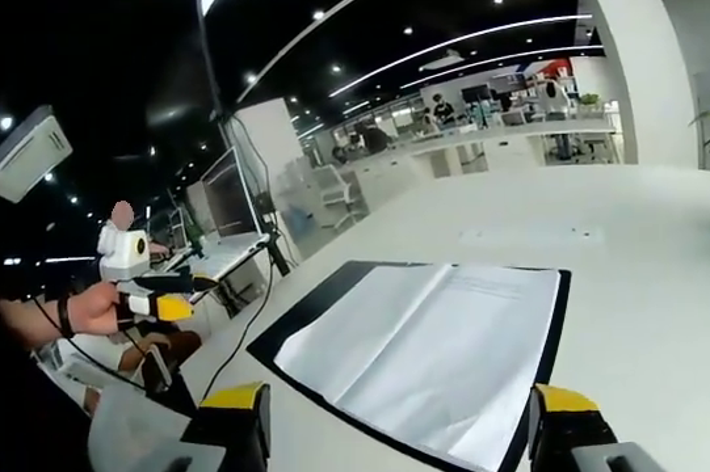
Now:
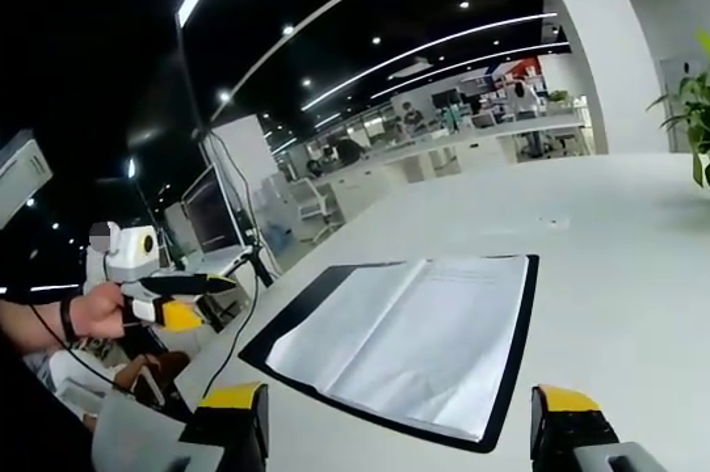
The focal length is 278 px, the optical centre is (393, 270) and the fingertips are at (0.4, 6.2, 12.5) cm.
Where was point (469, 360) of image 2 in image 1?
[491, 387]
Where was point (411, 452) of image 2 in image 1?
out of view
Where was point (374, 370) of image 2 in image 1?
[388, 385]
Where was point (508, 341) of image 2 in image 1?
[533, 368]
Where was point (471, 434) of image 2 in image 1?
[486, 469]
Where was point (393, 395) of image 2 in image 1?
[407, 416]
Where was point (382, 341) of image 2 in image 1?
[399, 352]
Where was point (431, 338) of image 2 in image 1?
[452, 356]
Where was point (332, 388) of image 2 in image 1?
[342, 400]
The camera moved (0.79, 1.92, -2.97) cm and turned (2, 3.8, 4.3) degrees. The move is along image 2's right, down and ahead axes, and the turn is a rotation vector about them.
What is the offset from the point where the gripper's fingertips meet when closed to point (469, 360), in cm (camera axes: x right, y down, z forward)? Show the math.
Match in image 1: (491, 387)
Lens distortion: too large to triangulate
Estimated depth ≈ 27.4 cm
Right of the camera ≈ 8.0 cm
Down from the camera ≈ 9.5 cm
Offset = (right, down, depth) − fingertips = (8.0, 9.5, 27.4) − (0.4, 6.2, 12.5) = (7.6, 3.3, 14.9) cm
Between the fingers? no
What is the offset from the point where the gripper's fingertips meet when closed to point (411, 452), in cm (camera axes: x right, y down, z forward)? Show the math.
Match in image 1: out of view, so can't triangulate
Estimated depth ≈ 21.7 cm
Right of the camera ≈ 1.6 cm
Down from the camera ≈ 16.9 cm
Offset = (right, down, depth) − fingertips = (1.6, 16.9, 21.7) − (0.4, 6.2, 12.5) = (1.2, 10.7, 9.2) cm
Between the fingers? no
